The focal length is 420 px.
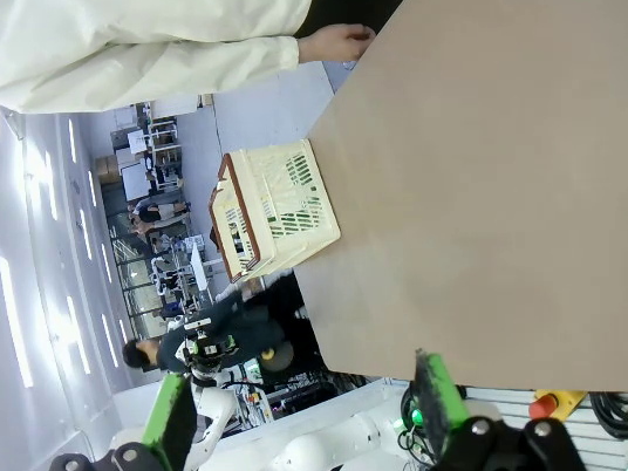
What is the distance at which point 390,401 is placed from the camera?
3.576 feet

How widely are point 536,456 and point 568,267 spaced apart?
0.437m

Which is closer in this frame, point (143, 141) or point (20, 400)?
point (20, 400)

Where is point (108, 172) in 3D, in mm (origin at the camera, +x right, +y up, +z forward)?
(-2753, 866, 5216)

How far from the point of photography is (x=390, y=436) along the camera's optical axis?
3.382ft

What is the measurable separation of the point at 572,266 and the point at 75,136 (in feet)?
19.427

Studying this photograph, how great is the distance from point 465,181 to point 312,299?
73.8cm

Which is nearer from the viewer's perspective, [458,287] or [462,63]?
[462,63]

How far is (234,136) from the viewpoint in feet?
14.792

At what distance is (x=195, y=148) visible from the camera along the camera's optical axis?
5457mm

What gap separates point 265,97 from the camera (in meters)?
3.452

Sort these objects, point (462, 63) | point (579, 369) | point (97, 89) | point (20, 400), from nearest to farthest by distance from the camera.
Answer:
point (579, 369), point (462, 63), point (97, 89), point (20, 400)

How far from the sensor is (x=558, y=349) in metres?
0.473

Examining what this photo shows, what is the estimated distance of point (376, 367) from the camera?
956mm

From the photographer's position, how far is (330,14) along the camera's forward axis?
2.286 feet

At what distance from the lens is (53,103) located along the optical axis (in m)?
0.620

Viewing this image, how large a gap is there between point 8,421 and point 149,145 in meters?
4.054

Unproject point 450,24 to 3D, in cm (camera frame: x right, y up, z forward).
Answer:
(18.5, 28.9, 51.0)

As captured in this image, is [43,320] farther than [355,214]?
Yes

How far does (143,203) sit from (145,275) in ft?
3.170

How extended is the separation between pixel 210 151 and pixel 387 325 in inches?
183.78

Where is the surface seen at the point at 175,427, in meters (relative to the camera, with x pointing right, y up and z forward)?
(-0.040, -0.054, 0.108)

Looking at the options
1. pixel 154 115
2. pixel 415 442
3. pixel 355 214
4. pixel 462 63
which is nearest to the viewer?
pixel 462 63
